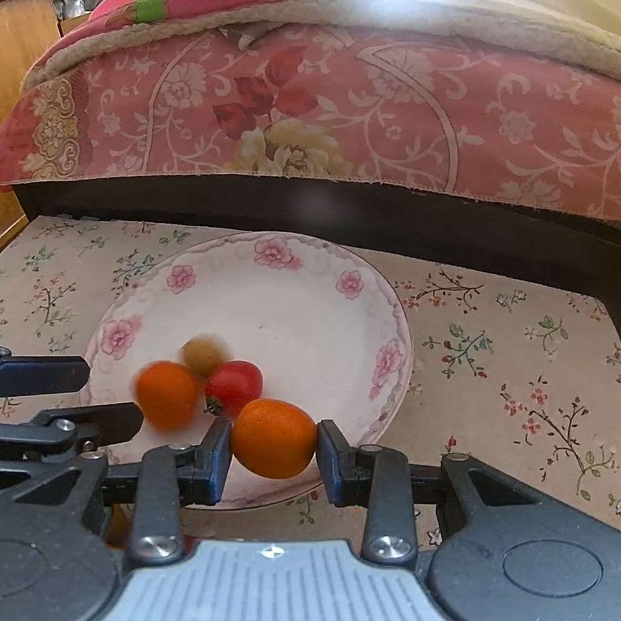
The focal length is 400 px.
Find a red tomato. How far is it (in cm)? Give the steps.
Pixel: (234, 384)
Edge pixels: (207, 408), (256, 367)
Apparent size = √((256 − 207)² + (408 − 367)²) = 64 px
True size ≈ 3.2 cm
Depth = focal length × true size ÷ apparent size = 400 × 3.2 ÷ 64 = 20.0 cm
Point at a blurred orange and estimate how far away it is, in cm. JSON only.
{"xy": [167, 395], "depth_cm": 19.1}
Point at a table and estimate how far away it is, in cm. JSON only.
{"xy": [510, 350], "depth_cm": 21.0}
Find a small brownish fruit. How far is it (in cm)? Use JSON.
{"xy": [204, 355], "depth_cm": 21.3}
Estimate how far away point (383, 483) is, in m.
0.078
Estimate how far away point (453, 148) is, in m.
0.212
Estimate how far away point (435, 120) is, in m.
0.208
